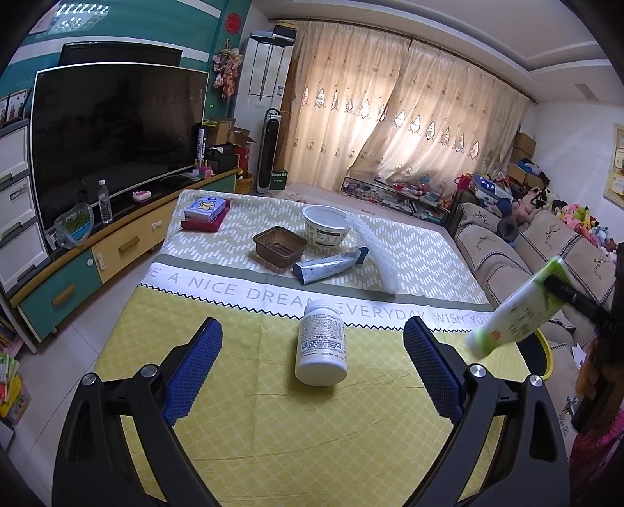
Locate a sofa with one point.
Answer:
(518, 254)

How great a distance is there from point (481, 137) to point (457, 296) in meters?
2.95

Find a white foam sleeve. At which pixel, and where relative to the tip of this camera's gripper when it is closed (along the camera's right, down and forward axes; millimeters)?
[374, 254], offset (93, -39, 205)

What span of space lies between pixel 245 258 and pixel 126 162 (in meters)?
1.44

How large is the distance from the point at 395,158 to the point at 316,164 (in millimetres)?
989

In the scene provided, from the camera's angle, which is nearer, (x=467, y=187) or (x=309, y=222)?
(x=309, y=222)

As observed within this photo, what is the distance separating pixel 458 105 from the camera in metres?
2.01

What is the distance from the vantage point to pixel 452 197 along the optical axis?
2530mm

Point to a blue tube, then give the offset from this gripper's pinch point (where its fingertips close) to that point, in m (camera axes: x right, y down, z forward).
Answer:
[332, 265], offset (0.033, -0.022, 0.219)

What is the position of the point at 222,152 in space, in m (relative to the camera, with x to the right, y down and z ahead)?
(-0.752, -0.900, 1.831)

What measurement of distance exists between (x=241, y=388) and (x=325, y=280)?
0.20m

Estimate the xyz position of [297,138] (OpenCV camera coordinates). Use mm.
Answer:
(-145, -1466, 2703)

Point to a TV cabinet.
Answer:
(78,268)

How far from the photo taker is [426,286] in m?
0.39

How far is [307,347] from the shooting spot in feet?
0.66

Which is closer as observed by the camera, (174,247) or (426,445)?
(426,445)

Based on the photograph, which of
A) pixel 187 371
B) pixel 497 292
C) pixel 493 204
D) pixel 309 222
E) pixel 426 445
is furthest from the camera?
pixel 493 204

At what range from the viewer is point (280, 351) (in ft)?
0.77

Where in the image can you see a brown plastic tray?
[279,247]

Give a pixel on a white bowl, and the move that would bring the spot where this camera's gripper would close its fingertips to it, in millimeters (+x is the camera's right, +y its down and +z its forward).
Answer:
[325,230], offset (26, -78, 254)

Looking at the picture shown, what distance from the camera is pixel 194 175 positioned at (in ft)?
5.42

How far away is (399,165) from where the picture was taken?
266.1cm

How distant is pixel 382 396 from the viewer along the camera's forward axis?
0.21 metres
